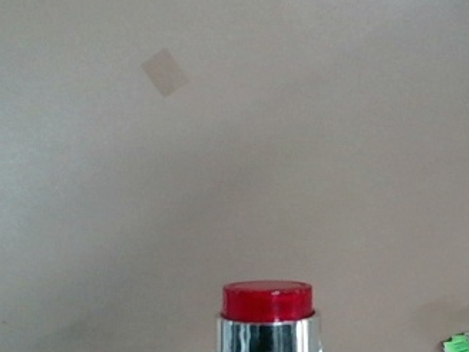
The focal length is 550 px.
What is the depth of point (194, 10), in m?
0.396
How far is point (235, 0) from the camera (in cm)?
39.6
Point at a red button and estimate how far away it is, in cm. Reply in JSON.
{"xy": [253, 299], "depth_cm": 13.7}
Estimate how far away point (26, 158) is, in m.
0.420
